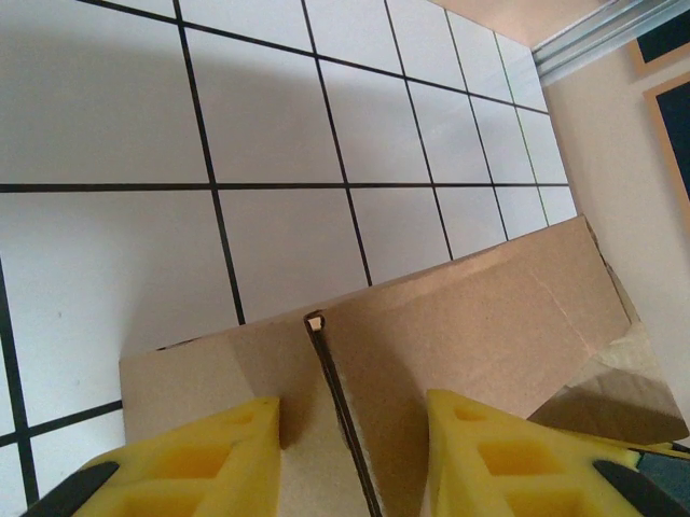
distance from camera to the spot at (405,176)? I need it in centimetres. The depth of the spot at (405,176) is 34.7 centimetres.
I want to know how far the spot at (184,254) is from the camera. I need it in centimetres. In camera coordinates, the spot at (184,254) has a depth of 21.9 centimetres.
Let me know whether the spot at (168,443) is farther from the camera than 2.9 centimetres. yes
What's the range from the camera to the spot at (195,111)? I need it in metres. Measured from the camera, the spot at (195,111) is 0.240 metres away.
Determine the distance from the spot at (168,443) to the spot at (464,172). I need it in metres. The vector from the spot at (168,443) to the spot at (464,172) has a length of 0.379 metres.
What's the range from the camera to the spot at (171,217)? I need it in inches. The distance from the camera to the spot at (171,217) is 8.6 inches.
